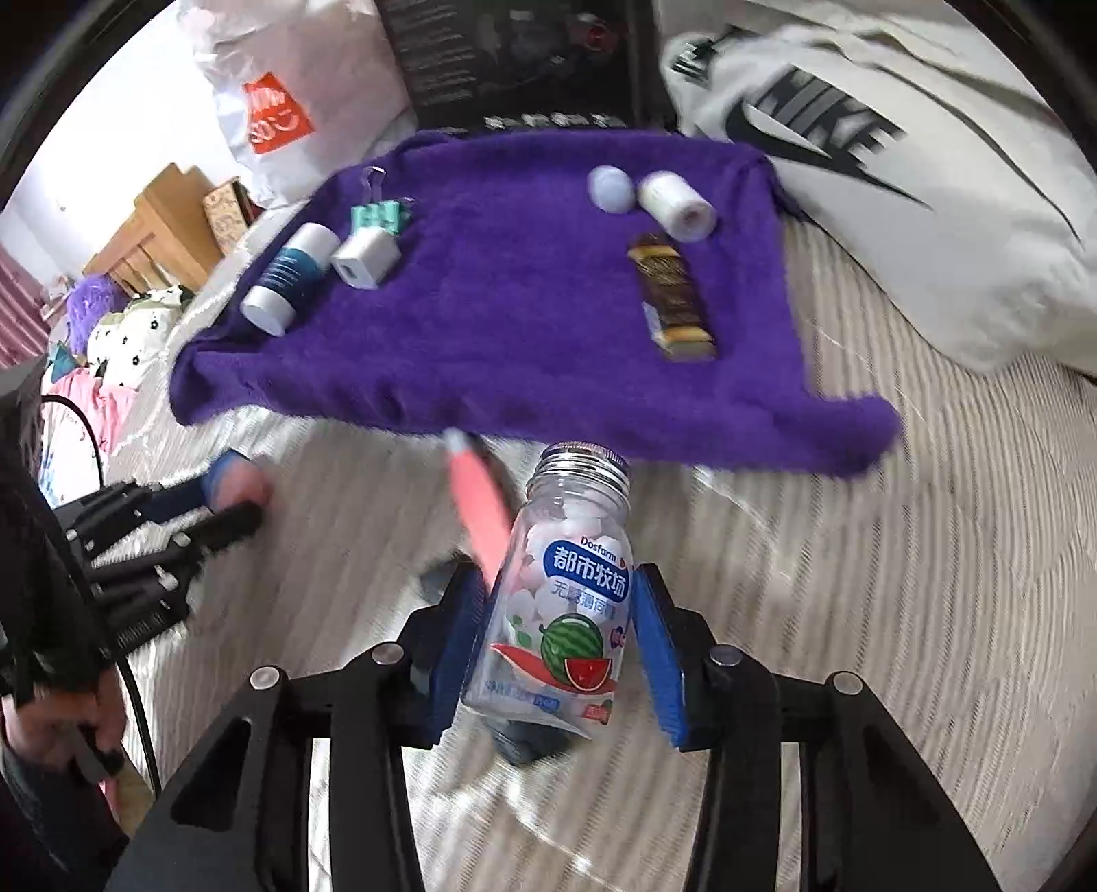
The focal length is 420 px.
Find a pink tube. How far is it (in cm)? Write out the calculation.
Pixel: (480, 515)
Edges: (458, 513), (503, 498)
Size in pixels = √((503 - 458)² + (513 - 498)²) = 47 px
True size ≈ 1.8 cm
Depth = focal length × true size / size in pixels = 420 × 1.8 / 47 = 16.1 cm
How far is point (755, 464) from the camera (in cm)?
12.9
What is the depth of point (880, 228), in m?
0.142
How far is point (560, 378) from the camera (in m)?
0.132
